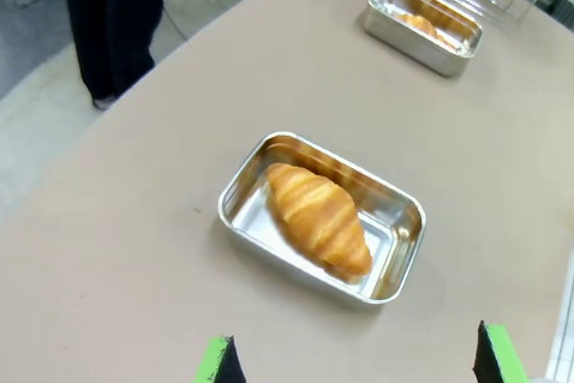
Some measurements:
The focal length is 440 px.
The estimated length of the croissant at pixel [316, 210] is 0.108m.
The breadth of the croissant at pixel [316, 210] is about 0.072m.
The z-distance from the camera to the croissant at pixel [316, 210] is 0.417m.
